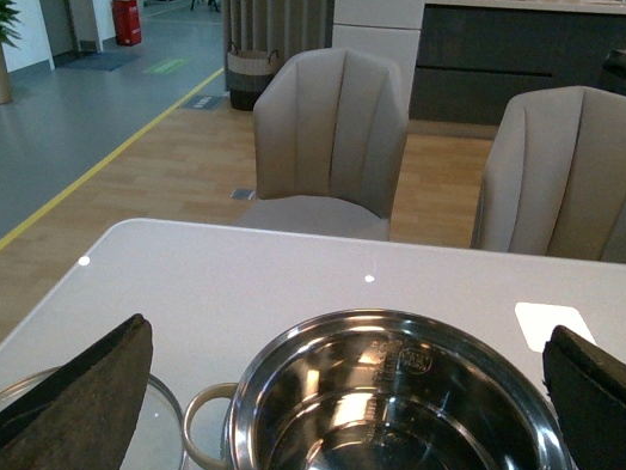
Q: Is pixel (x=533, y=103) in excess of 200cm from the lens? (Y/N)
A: N
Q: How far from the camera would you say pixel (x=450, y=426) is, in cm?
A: 40.8cm from the camera.
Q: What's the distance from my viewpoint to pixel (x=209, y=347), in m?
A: Looks like 0.586m.
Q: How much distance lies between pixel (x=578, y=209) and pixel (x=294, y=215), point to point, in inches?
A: ~30.2in
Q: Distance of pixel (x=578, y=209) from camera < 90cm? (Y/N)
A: N
